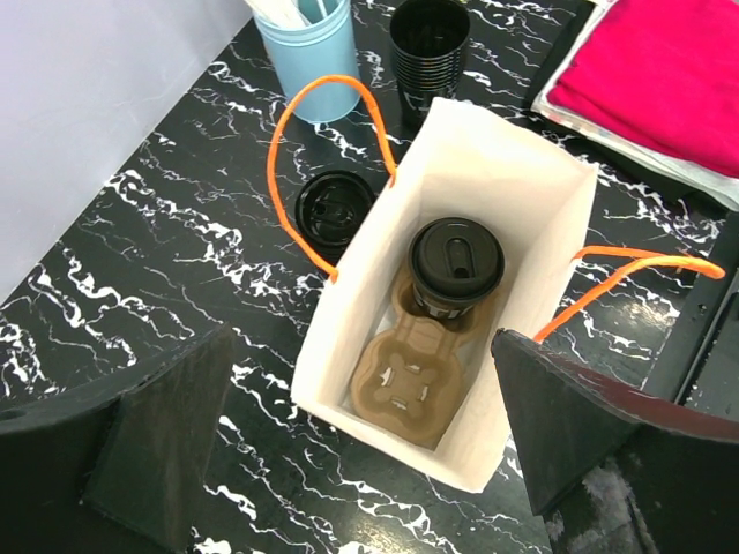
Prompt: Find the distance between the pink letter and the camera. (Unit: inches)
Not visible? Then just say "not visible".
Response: not visible

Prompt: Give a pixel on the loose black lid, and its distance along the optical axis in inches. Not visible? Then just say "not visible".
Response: (x=333, y=208), 19.7 inches

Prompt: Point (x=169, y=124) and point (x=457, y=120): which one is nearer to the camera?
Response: Point (x=457, y=120)

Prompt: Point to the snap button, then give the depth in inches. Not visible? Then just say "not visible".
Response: not visible

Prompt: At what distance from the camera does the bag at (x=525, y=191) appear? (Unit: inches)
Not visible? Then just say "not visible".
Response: 13.2 inches

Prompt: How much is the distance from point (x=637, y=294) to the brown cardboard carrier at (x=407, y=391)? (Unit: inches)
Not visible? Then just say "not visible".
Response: 11.3 inches

